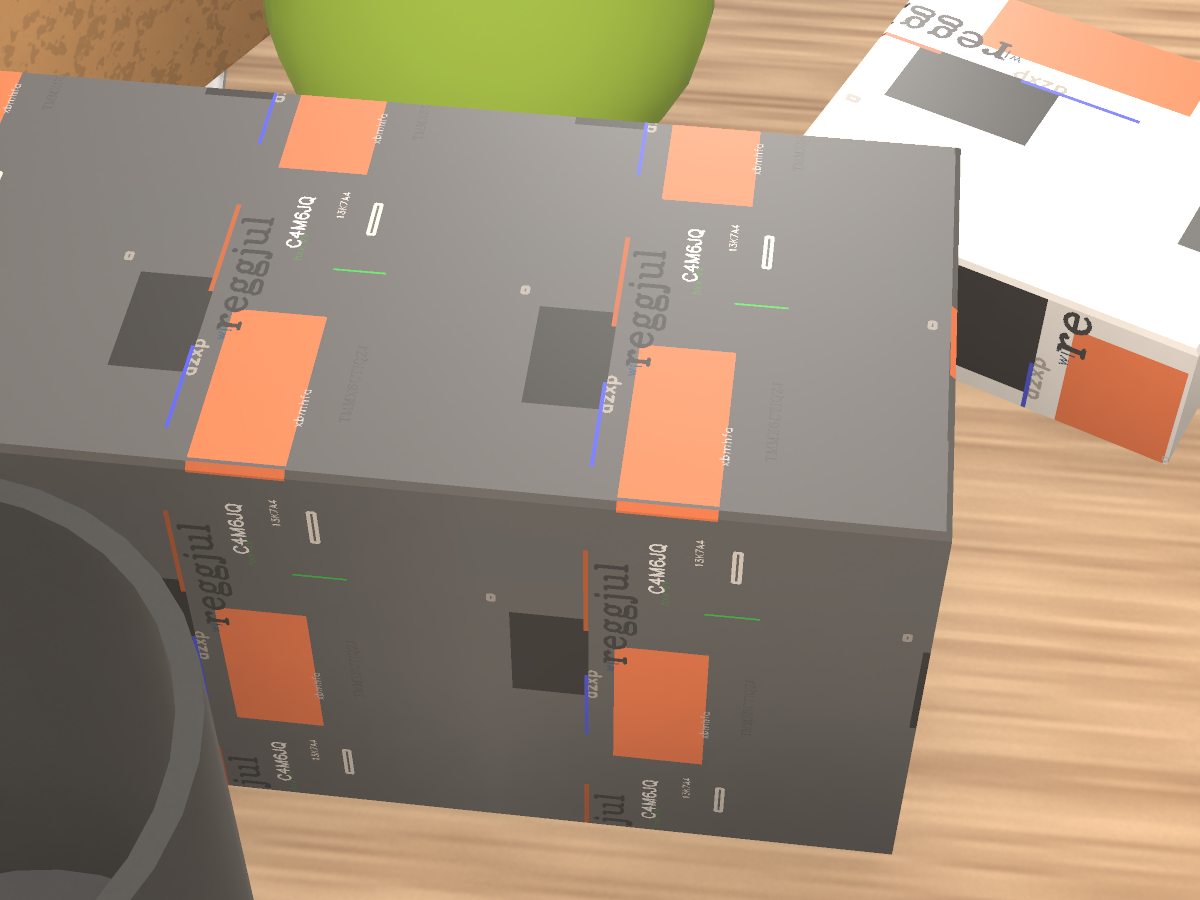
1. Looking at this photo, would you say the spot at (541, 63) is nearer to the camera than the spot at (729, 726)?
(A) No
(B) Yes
(A)
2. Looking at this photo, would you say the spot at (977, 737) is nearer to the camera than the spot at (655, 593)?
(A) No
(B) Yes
(A)
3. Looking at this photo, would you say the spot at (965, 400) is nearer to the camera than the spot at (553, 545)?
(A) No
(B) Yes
(A)
